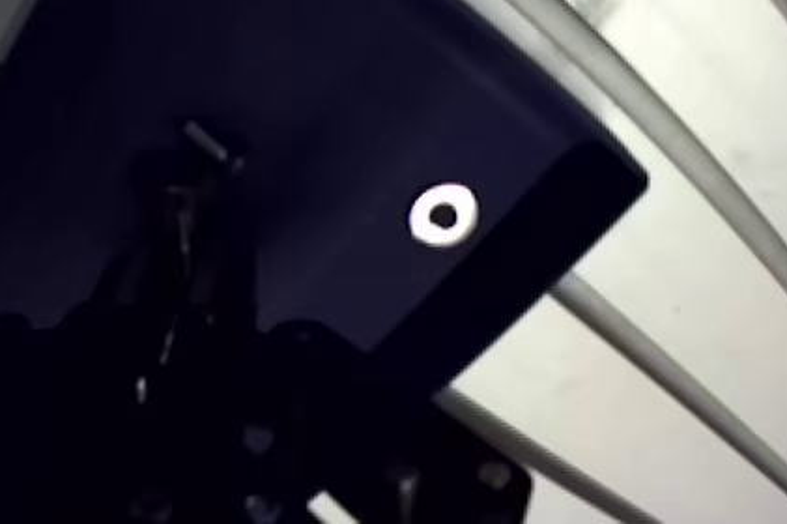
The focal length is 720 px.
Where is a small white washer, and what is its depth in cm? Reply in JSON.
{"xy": [449, 195], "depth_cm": 17.4}
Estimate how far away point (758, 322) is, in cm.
19.0
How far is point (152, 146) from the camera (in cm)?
17.2
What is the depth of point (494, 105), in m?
0.164
